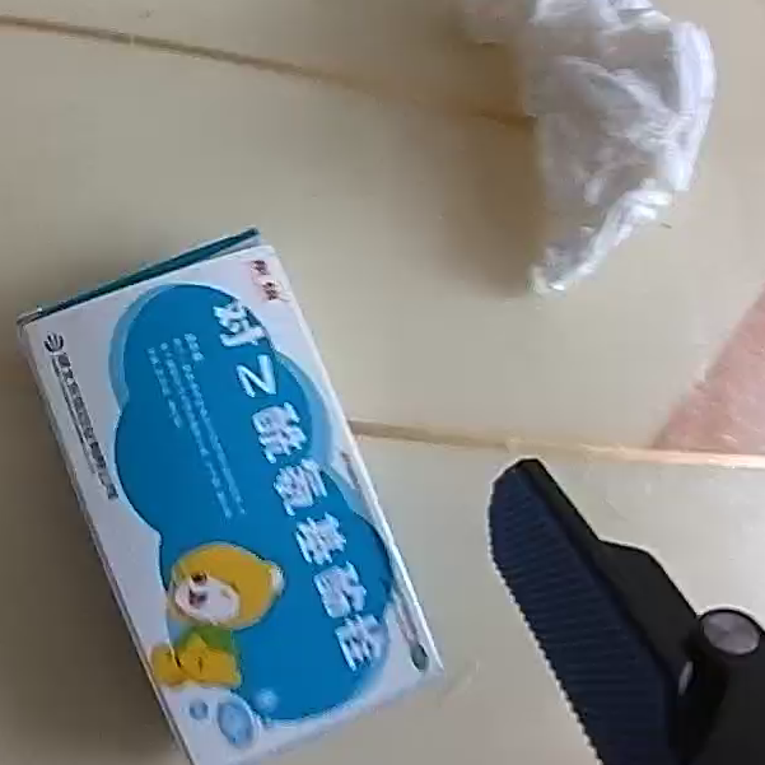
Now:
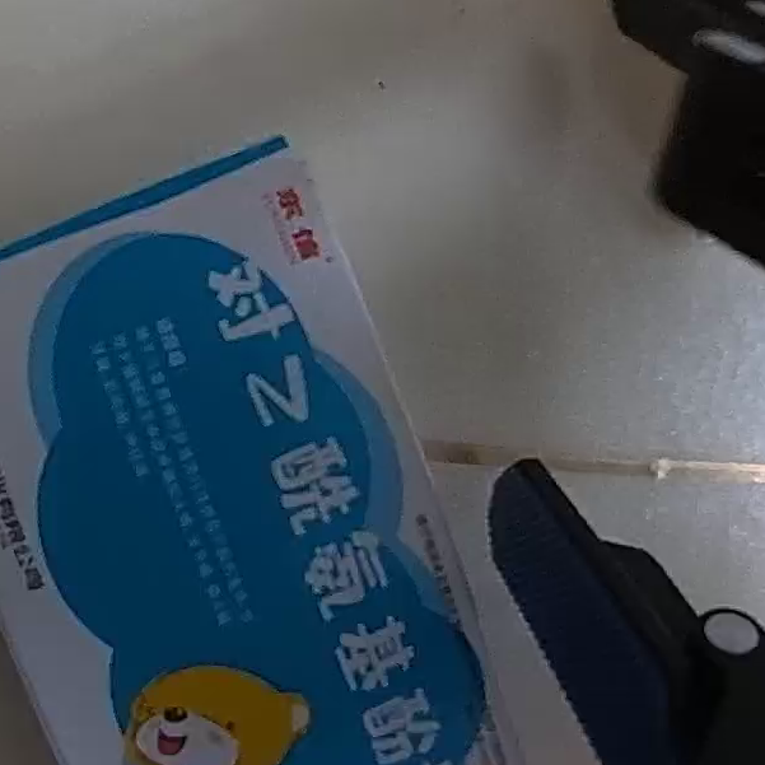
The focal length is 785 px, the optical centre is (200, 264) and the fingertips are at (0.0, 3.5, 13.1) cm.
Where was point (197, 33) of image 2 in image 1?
[197, 161]
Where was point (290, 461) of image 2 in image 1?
[264, 416]
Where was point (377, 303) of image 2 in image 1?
[313, 327]
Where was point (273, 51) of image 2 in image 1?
[246, 172]
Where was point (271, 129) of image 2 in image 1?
[248, 224]
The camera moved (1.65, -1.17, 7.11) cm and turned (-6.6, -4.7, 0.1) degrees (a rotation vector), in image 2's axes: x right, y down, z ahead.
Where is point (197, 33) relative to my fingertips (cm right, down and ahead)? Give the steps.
Match in image 1: (197, 161)
Lens distortion: small
With the camera's turn undone = (197, 161) rotated by (6.6, 4.7, -0.1) degrees = (262, 67)
Shift in x = 262 - 197 = 65 px
Pixels from centre = 262 - 200 = 62 px
Depth = (focal length * move right - pixels from centre * move ahead) / shift = (785 * 1.65 - 62 * 7.11) / 65 = (1295.25 - 440.82) / 65 = 854.43 / 65 = 13.1 cm
Right of the camera = (x - centre x) * depth / focal length = (197 - 200) * 13.1 / 785 = -0.1 cm
Down from the camera = (y - centre y) * depth / focal length = (33 - 264) * 13.1 / 785 = -3.9 cm
Offset = (right, down, depth) - fingertips = (-0.1, -3.9, 13.1) - (0.0, 3.5, 13.1) = (-0.1, -7.4, 0.0) cm
Between the fingers? no
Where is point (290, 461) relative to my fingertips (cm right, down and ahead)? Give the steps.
Match in image 1: (264, 416)
Lens distortion: small
With the camera's turn undone = (264, 416) rotated by (6.6, 4.7, -0.1) degrees = (328, 325)
Shift in y = 325 - 461 = -136 px
Pixels from centre = 325 - 264 = 61 px
Depth = (focal length * move down - pixels from centre * move ahead) / shift = (785 * (-1.17) - 61 * 7.11) / (-136) = (-918.45 - 433.71) / (-136) = -1352.16 / (-136) = 9.9 cm
Right of the camera = (x - centre x) * depth / focal length = (290 - 200) * 9.9 / 785 = 1.1 cm
Down from the camera = (y - centre y) * depth / focal length = (461 - 264) * 9.9 / 785 = 2.5 cm
Offset = (right, down, depth) - fingertips = (1.1, 2.5, 9.9) - (0.0, 3.5, 13.1) = (1.1, -1.0, -3.2) cm
Between the fingers? maybe
